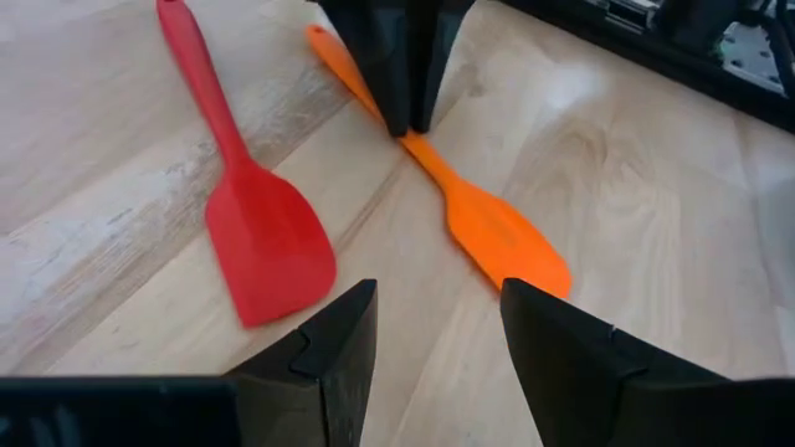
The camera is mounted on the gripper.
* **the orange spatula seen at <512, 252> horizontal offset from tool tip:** 3.7 centimeters right
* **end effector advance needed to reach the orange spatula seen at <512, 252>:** 6.1 centimeters
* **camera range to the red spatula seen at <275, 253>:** 14.6 centimeters
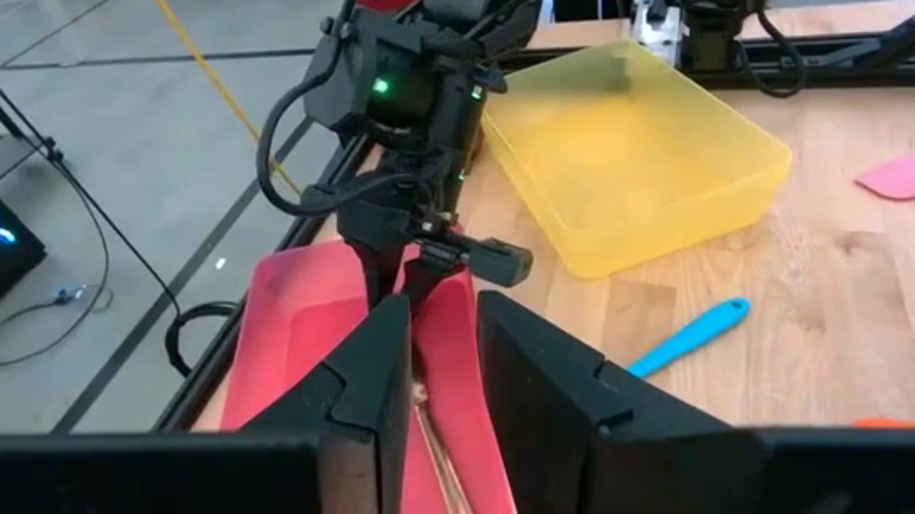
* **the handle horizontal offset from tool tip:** 23.5 centimeters right
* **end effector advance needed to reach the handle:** 24.9 centimeters
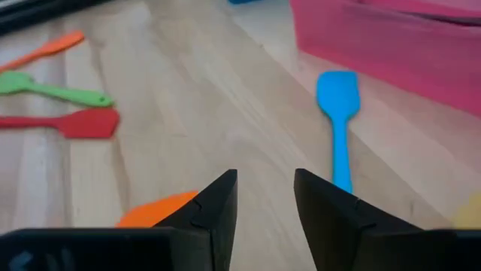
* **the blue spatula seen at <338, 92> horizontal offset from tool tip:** 8.1 centimeters right
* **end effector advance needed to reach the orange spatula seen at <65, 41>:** 30.3 centimeters
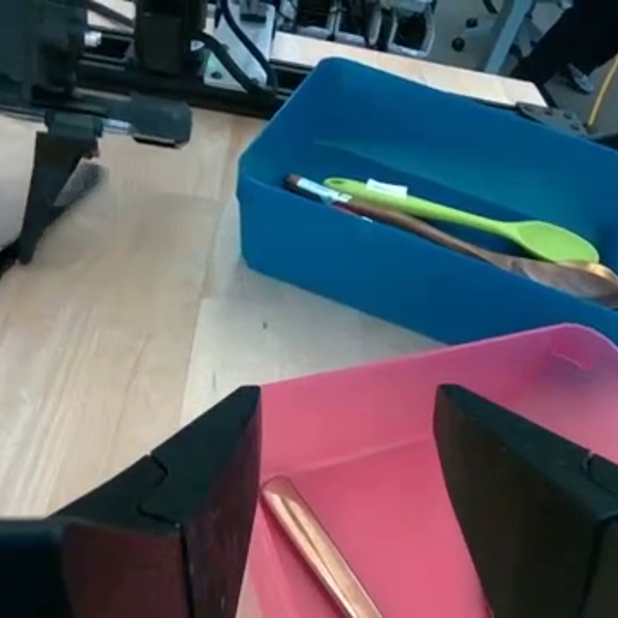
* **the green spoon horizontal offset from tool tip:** 17.1 centimeters right
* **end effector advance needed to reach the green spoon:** 28.7 centimeters
